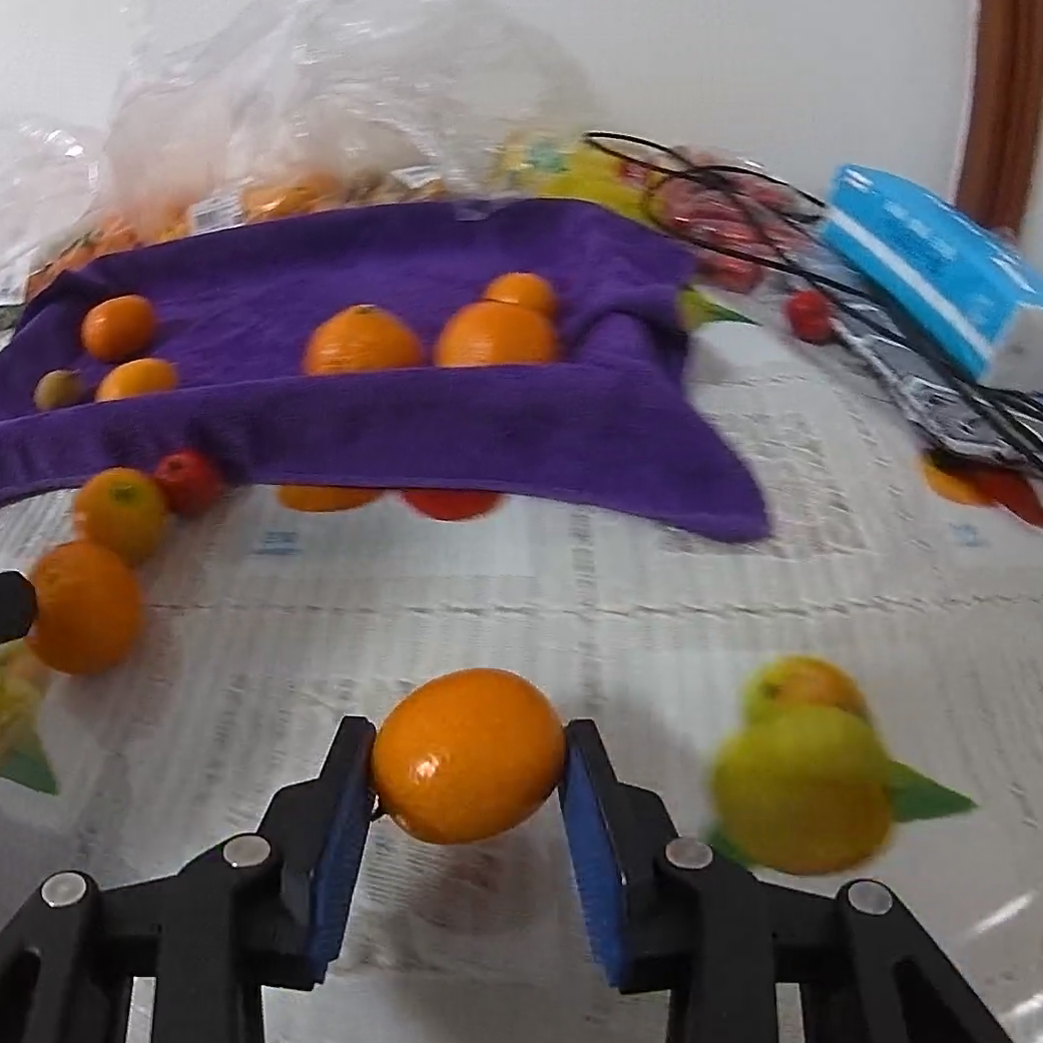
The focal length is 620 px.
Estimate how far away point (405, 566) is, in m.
0.186
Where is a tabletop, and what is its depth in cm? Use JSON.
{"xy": [657, 599], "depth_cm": 17.1}
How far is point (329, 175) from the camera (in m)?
0.368
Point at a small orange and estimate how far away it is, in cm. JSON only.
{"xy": [469, 756], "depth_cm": 10.1}
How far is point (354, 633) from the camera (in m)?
0.171
